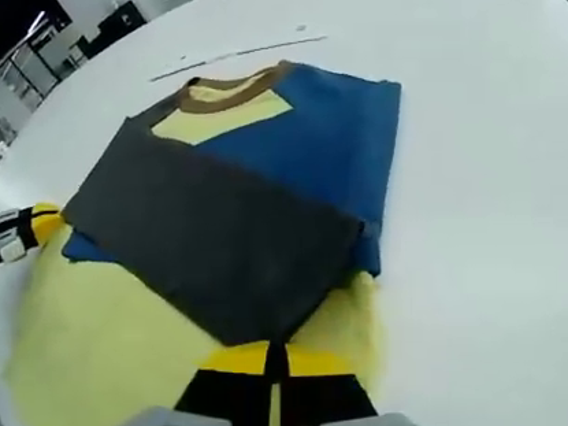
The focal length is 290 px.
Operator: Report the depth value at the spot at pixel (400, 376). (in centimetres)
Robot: Somewhere near 10.5 centimetres.
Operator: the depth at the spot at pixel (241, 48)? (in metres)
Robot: Estimated at 0.336 metres.
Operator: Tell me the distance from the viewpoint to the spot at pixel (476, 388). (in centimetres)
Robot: It's about 8.8 centimetres away.
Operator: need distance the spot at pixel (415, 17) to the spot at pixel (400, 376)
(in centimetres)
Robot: About 35.2 centimetres apart.
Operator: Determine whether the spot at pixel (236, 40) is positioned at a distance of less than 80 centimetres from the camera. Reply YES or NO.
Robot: YES.
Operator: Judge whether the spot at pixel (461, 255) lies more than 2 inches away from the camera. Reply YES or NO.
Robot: YES.
